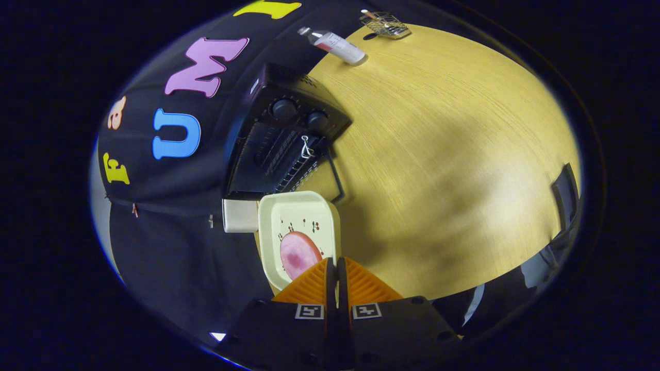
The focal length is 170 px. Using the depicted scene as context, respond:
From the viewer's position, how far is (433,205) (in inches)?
8.24

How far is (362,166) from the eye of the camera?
12.13 inches

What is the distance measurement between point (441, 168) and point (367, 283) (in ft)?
0.641

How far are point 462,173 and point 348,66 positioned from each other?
0.412 meters

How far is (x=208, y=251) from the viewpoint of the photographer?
2.286 feet

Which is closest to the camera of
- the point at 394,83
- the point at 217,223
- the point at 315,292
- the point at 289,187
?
the point at 315,292

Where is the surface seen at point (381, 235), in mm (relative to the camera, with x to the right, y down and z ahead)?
(80, 85, 273)

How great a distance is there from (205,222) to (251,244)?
12.65 inches

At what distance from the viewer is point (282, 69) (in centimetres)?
26.6

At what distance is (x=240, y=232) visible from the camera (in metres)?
0.631

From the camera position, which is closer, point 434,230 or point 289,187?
point 434,230

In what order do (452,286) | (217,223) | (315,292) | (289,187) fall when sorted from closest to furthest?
(315,292) < (452,286) < (289,187) < (217,223)

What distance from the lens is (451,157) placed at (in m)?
0.187

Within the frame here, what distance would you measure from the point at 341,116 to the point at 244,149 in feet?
0.623

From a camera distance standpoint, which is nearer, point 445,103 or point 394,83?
point 445,103

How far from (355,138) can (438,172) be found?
179 mm

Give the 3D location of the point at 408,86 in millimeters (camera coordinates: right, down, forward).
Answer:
(133, -220, 224)

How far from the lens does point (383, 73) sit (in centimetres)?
25.7

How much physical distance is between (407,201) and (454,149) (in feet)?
0.378

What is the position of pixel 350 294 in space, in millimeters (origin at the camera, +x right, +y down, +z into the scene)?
(10, 73, 86)

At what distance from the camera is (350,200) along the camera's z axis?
0.328 metres

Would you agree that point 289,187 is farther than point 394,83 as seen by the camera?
Yes

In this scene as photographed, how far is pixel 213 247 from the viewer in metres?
0.727
